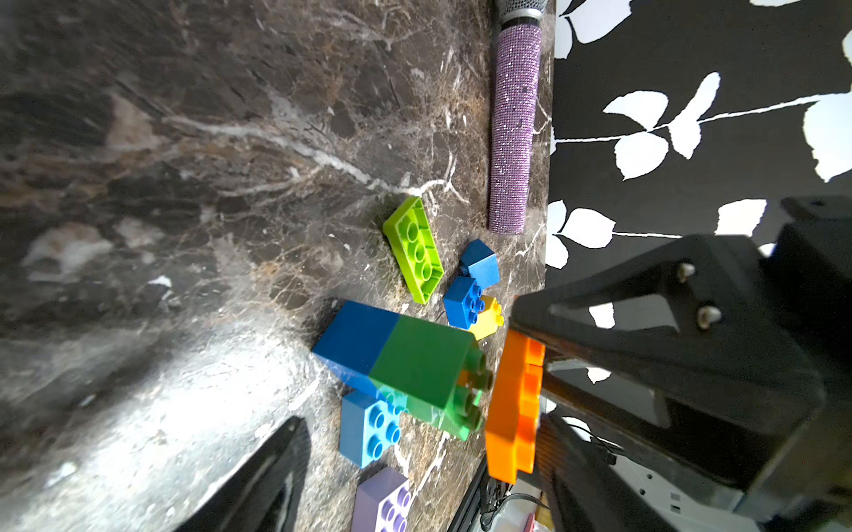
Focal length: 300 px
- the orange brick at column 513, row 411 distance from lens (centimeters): 10
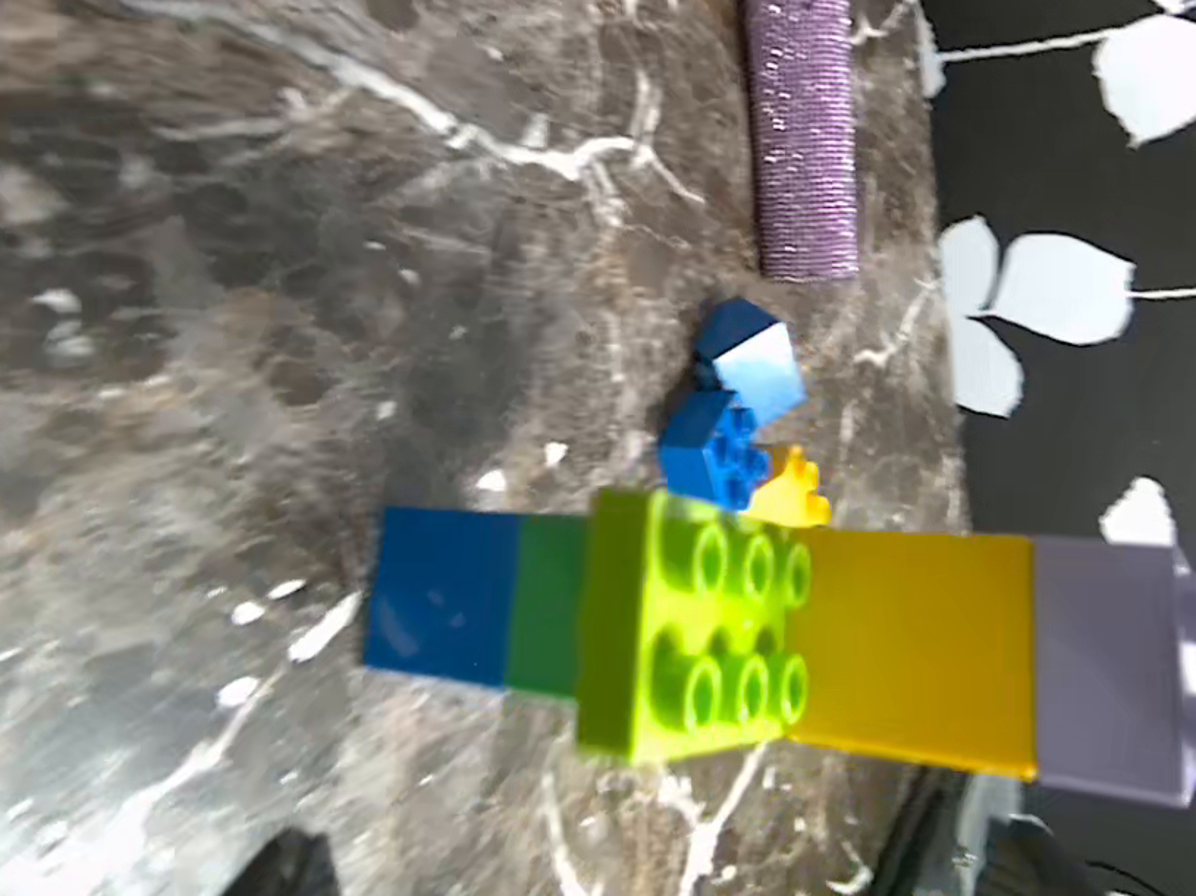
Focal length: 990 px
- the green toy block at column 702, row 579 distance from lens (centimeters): 13
